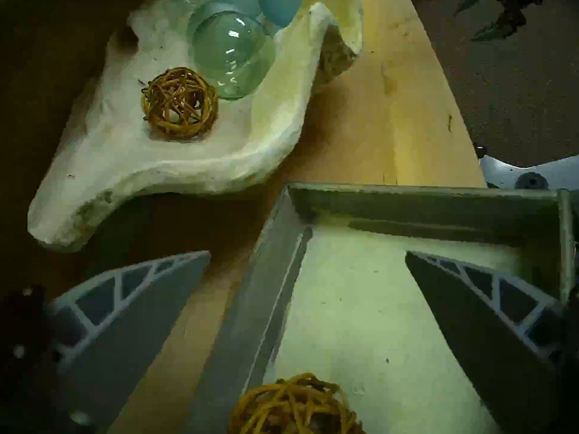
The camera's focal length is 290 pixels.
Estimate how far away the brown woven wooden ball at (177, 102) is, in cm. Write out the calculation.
Actual size: about 7.8 cm
Endpoints: (151, 80), (209, 129)
Apparent size = sqrt((209 - 151)^2 + (129 - 80)^2) = 76 px
Distance from the camera = focal length * actual size / apparent size = 290 * 7.8 / 76 = 29.8 cm
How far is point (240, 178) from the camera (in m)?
0.199
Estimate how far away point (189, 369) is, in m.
0.251
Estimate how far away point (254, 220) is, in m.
0.321
